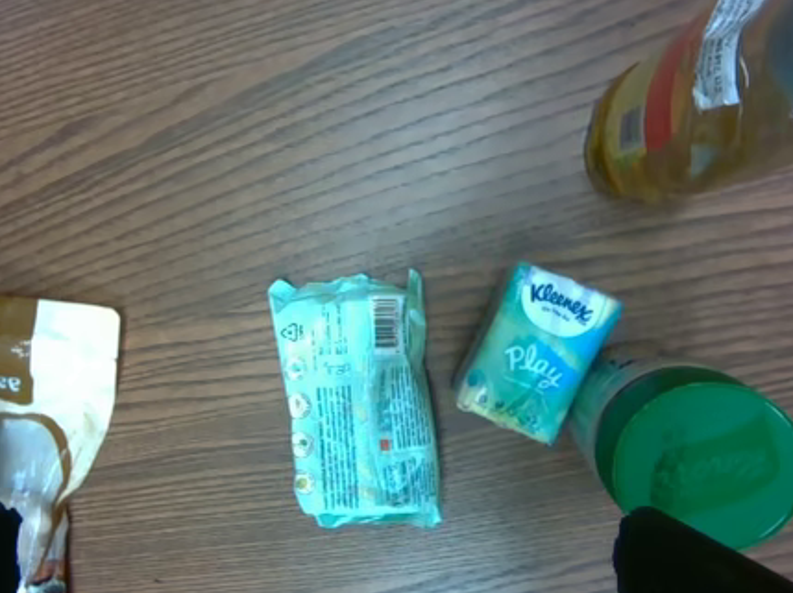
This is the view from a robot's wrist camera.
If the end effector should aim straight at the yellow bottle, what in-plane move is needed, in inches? Right 4.2 inches / up 2.6 inches.
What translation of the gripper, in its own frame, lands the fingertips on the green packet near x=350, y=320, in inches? Right 0.3 inches / down 2.1 inches / forward 7.6 inches.
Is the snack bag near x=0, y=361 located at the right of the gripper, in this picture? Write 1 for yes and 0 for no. 0
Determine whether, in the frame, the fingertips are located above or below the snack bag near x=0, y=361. Below.
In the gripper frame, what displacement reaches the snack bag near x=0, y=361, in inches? Left 7.7 inches / down 3.8 inches / forward 9.2 inches.
